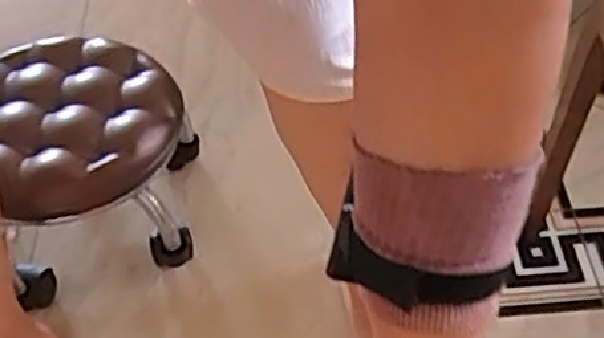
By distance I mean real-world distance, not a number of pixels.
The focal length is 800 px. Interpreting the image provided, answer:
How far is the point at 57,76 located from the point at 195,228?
0.246 m

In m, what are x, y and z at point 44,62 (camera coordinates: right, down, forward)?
(-0.311, -0.129, 1.001)

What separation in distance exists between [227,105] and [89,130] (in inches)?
11.09

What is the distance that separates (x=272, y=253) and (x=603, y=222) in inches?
16.70

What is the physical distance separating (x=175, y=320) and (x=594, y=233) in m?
0.526

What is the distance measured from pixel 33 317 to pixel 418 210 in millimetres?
692

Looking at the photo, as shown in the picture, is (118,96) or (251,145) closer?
(118,96)

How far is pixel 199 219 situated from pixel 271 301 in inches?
6.19

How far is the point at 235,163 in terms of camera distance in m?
1.087

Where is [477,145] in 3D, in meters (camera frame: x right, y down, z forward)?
(0.071, -0.010, 0.322)

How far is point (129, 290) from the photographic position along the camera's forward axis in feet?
3.223

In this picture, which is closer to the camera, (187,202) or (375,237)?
(375,237)

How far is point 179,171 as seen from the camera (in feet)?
3.564

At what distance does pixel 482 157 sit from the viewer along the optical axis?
324 millimetres

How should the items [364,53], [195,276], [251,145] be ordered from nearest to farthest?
1. [364,53]
2. [195,276]
3. [251,145]

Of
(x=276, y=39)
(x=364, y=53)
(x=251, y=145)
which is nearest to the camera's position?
(x=364, y=53)

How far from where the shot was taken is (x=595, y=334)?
0.899 metres

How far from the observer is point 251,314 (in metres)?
0.944

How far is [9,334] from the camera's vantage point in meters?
0.841

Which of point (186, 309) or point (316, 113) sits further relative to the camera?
point (186, 309)

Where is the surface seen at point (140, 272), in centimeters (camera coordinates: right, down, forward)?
(-19.6, 12.6, 99.9)

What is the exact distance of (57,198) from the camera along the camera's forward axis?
88.1cm

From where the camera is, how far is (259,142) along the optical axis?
3.587 feet
